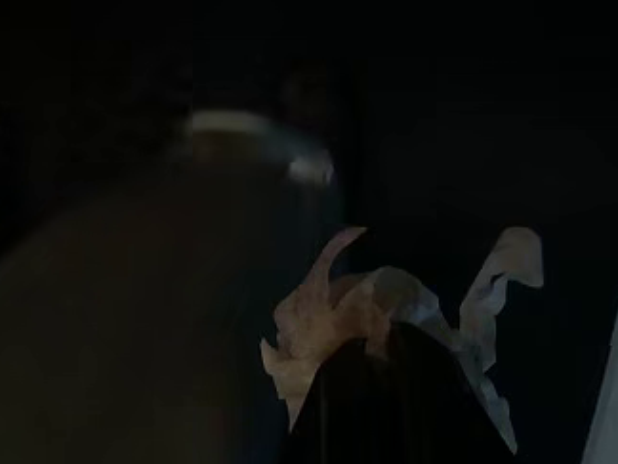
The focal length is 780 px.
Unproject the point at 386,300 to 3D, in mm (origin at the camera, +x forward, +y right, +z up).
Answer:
(110, 11, -10)

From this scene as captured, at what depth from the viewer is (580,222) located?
0.589 m

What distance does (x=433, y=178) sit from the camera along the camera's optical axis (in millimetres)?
590

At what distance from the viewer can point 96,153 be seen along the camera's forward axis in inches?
23.70

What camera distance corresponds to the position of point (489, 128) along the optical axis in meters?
0.580

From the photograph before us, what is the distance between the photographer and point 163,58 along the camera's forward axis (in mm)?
584

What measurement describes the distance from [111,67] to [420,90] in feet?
0.780

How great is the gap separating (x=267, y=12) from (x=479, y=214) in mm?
224

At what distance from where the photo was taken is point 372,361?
0.312ft

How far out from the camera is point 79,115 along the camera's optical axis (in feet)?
1.959

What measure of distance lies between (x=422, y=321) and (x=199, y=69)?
0.507 metres

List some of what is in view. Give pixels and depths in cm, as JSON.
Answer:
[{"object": "pale crumpled scrap", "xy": [370, 304], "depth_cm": 11.0}]

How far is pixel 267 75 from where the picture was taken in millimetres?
582

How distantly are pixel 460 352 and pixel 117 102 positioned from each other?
53.4 centimetres

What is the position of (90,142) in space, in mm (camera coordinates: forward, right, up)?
(601, -173, 70)
